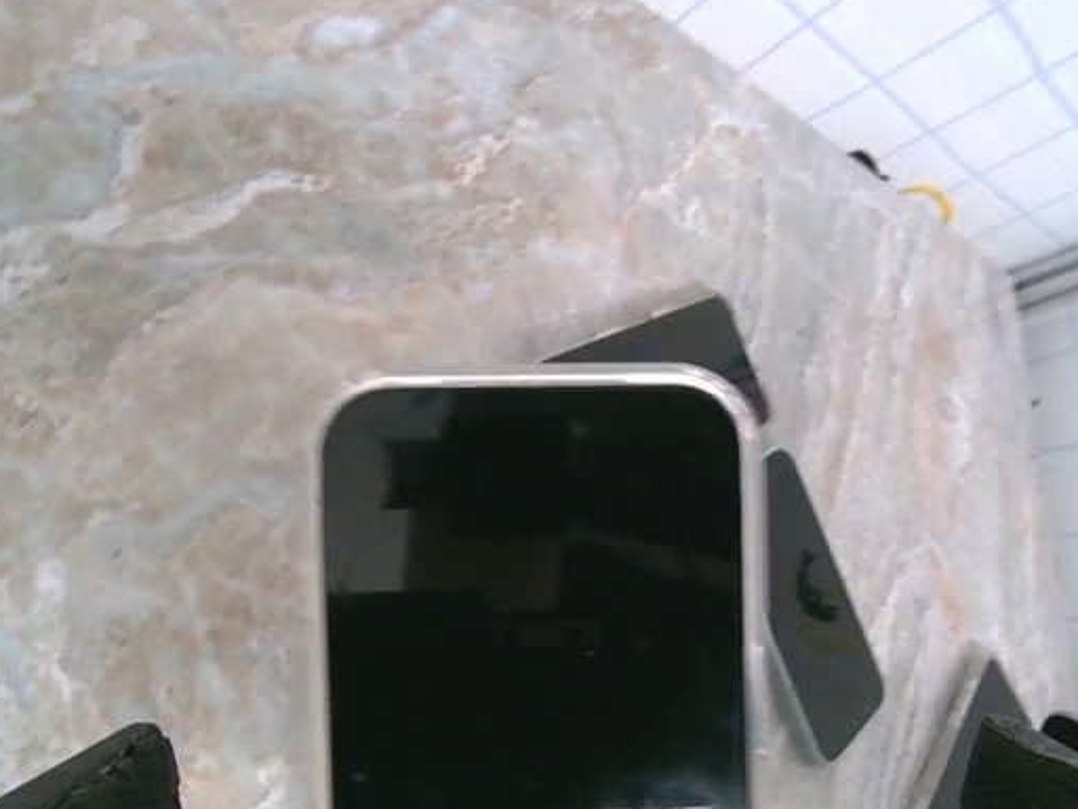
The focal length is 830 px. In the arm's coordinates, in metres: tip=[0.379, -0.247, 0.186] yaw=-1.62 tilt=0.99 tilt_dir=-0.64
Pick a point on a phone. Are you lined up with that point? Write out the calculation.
Phone: at (542, 692)
Spot straight below the gripper: (372, 757)
Gap right in the image ≈ 0.022 m
Gap up in the image ≈ 0.010 m
Image right, in the arm's axes = (cos(yaw), sin(yaw)) = (cos(-1.62), sin(-1.62)) = (-0.049, -0.999)
Image up, in the arm's axes = (-sin(yaw), cos(yaw)) = (0.999, -0.049)
Move = gap right · image right + gap up · image up = 0.022 · (-0.049, -0.999) + 0.010 · (0.999, -0.049) = (0.009, -0.022) m
New position = tip + move = (0.379, -0.247) + (0.009, -0.022) = (0.388, -0.269) m
Distance to move = √(0.009² + (-0.022)²) = 0.024 m
Lined up (within 0.02 m)? 0.024 ≥ 0.02, so no
